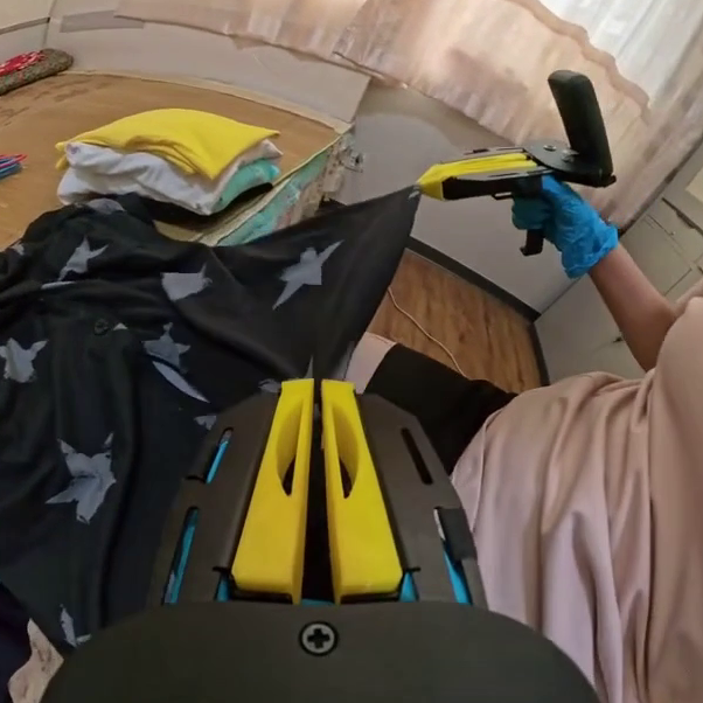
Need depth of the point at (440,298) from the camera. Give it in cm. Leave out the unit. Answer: 169.8
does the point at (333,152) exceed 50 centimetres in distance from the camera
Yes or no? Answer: yes
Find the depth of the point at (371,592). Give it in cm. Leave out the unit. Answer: 5.6
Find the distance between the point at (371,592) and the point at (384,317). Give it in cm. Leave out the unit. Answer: 139.4
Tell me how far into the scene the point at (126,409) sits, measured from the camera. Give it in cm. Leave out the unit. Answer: 24.7
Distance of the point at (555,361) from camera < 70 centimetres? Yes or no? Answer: no
